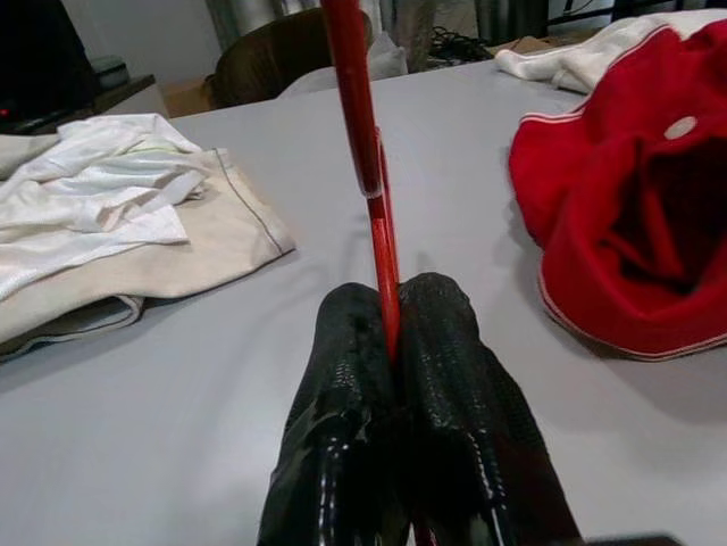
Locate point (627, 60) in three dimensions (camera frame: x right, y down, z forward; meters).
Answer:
(0.177, -0.139, 0.304)

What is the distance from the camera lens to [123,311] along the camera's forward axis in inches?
9.69

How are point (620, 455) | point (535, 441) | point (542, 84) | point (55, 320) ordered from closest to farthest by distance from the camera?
point (535, 441), point (620, 455), point (55, 320), point (542, 84)

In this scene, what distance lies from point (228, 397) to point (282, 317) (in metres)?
0.05

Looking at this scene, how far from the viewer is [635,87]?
0.954 feet

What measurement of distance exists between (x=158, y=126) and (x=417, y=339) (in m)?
0.37

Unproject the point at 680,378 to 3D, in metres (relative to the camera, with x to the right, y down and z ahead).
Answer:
(0.127, 0.043, 0.182)

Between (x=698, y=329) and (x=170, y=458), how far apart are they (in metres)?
0.19

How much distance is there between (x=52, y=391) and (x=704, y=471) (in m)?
0.25

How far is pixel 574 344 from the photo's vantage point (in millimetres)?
200

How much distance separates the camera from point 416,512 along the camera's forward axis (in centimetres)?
6.6

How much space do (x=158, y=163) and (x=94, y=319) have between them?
5.74 inches

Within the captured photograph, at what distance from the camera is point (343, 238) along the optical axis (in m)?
0.29

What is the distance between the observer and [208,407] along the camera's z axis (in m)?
0.18

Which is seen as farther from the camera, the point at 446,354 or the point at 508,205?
the point at 508,205

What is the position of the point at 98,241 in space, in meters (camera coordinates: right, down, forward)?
(-0.152, -0.016, 0.263)

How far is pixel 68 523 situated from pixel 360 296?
13.8 centimetres

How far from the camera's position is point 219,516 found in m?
0.15

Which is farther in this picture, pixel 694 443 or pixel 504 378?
pixel 694 443

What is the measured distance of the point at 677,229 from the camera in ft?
0.64

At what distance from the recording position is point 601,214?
0.648ft

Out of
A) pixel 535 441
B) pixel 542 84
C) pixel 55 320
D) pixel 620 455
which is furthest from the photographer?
pixel 542 84

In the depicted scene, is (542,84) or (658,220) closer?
(658,220)
